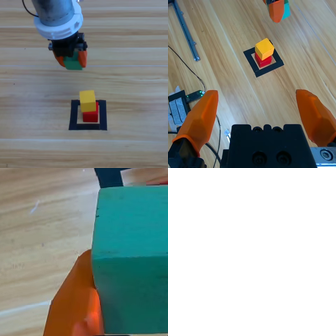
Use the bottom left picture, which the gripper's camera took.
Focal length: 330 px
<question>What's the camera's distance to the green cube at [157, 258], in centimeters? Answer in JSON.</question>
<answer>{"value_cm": 9.9}</answer>
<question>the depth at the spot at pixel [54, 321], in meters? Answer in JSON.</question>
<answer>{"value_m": 0.100}</answer>
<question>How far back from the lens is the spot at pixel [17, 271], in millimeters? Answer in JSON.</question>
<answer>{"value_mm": 323}</answer>
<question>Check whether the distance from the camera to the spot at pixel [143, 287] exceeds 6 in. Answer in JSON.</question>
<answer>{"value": false}</answer>
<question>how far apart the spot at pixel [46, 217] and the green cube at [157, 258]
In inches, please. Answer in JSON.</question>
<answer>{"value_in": 8.2}</answer>
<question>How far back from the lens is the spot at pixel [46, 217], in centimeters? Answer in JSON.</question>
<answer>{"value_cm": 29.9}</answer>
